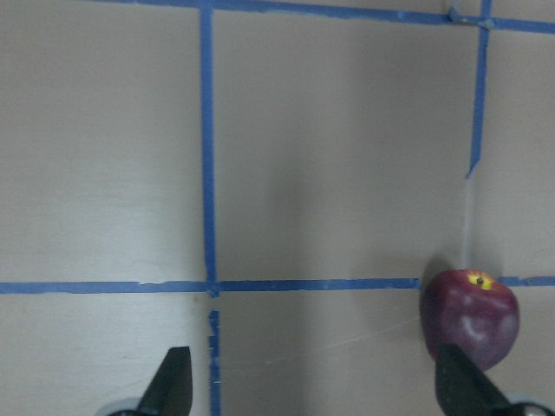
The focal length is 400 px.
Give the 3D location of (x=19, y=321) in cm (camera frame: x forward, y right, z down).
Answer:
(34.5, -22.4, 9.7)

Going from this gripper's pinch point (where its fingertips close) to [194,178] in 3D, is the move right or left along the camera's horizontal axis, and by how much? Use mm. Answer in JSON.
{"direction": "left", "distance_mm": 86}

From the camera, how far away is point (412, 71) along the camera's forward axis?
0.355m

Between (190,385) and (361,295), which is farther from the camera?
(361,295)

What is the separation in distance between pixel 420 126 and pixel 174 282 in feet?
0.853

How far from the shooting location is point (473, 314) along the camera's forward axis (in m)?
0.327

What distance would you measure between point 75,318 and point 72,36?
23.6 cm

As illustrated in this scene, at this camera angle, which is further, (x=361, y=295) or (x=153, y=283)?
(x=361, y=295)

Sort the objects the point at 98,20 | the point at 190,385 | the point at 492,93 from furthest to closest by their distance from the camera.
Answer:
the point at 492,93
the point at 98,20
the point at 190,385

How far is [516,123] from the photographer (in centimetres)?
37.1

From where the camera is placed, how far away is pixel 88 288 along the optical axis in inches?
13.68

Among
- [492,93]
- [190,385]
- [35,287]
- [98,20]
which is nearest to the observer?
[190,385]

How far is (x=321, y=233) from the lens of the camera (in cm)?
36.4

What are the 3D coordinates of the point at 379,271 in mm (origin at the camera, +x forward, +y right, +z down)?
(376, 93, 58)

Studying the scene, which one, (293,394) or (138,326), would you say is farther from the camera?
(293,394)

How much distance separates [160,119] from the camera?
0.337 metres

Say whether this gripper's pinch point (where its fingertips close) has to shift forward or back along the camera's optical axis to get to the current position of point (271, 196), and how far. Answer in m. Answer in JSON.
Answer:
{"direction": "forward", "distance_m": 0.195}

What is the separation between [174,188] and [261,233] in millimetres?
85

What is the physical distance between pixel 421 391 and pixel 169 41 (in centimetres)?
39.8

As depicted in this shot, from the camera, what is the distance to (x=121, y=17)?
324 mm

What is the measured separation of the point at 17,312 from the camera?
344mm

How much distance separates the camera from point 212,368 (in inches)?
14.54

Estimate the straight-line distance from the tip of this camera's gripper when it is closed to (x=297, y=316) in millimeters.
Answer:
216

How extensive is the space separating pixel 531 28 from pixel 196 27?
0.979ft

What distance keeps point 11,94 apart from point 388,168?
321 mm

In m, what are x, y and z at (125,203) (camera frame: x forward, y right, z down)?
(0.342, -0.131, -0.005)

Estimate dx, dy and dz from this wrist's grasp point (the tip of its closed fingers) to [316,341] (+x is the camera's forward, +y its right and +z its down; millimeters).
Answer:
(217, 22, 66)
